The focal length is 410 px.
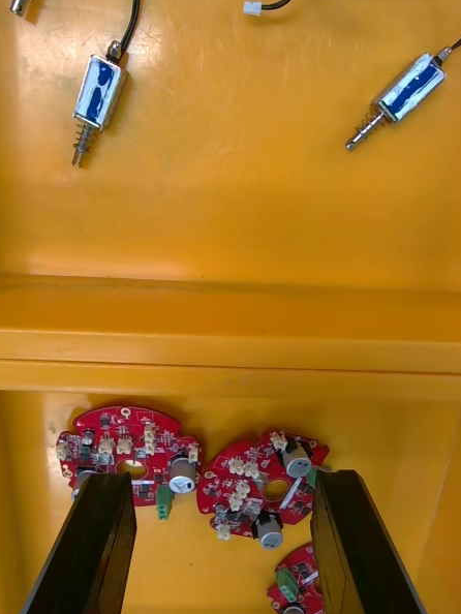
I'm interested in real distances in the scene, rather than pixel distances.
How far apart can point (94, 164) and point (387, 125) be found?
0.155 meters

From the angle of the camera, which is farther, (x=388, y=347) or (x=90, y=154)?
(x=90, y=154)

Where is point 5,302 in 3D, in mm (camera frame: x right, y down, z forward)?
(-111, -2, 198)

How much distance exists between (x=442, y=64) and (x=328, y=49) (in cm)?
5.9

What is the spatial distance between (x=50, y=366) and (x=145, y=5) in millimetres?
174

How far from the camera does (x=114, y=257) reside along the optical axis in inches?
8.96

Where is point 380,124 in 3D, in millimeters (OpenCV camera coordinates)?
(79, -95, 208)

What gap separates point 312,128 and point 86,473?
9.76 inches

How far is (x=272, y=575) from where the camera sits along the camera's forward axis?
0.313 m

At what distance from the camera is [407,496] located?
293mm

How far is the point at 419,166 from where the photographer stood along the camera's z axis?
0.709ft

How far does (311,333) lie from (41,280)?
5.93 inches

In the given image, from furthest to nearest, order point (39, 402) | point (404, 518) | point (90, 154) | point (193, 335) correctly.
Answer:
point (404, 518) → point (39, 402) → point (90, 154) → point (193, 335)

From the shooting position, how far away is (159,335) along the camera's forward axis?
0.574ft

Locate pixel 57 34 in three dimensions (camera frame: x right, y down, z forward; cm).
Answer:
(-8.4, -13.2, 18.9)

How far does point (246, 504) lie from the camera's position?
0.276 metres

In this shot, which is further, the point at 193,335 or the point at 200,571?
the point at 200,571

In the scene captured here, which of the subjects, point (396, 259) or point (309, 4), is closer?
point (309, 4)

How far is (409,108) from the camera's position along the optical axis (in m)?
0.193

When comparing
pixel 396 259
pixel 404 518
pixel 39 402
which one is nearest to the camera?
pixel 396 259

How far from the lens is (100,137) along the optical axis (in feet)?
0.676

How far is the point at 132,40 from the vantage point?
19.1 cm

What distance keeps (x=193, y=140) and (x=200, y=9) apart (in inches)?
2.34
